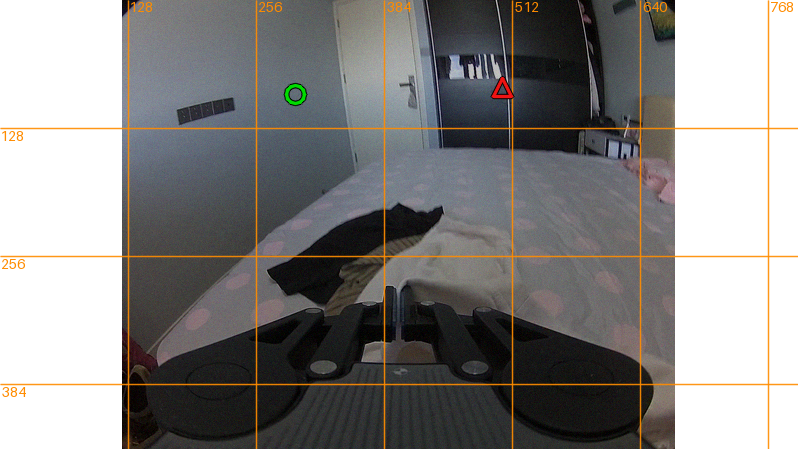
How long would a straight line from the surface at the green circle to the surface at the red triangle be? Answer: 1.85m
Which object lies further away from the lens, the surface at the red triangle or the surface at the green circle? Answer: the surface at the red triangle
